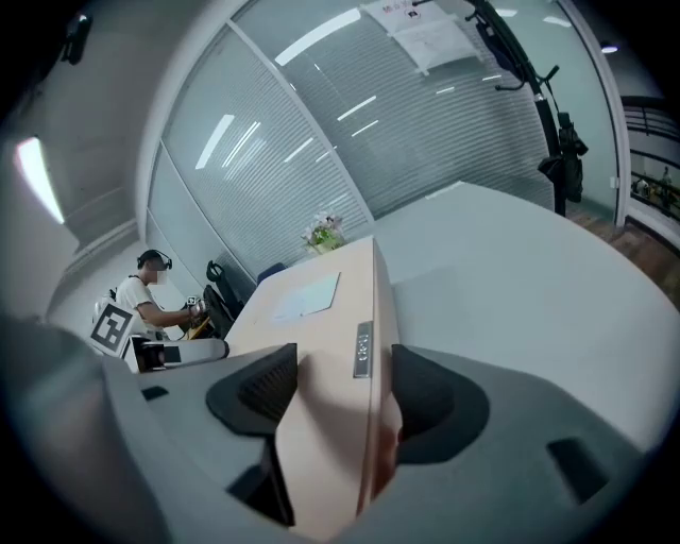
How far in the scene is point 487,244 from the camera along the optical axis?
24.5cm

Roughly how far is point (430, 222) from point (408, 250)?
13.3cm

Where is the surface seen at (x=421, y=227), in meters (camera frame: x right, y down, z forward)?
(0.236, -0.120, 0.436)

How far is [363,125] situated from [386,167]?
0.207m

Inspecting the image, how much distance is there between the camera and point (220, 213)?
3.221ft

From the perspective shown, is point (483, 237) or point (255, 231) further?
point (255, 231)

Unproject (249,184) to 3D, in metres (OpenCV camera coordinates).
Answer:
(-0.548, -0.502, 0.814)

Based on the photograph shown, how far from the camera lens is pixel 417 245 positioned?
383 millimetres

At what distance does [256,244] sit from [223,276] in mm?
449

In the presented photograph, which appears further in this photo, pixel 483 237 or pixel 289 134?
pixel 289 134

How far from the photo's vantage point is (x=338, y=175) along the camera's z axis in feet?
2.278

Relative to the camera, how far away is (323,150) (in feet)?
2.098

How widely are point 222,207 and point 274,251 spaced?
510 millimetres

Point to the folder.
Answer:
[312, 296]

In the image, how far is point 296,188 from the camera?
2.537 feet

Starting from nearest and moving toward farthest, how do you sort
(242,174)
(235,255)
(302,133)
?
(302,133) → (242,174) → (235,255)

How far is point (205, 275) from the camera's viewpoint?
4.958 feet

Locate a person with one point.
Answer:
(143, 292)

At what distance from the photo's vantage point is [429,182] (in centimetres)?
61.2
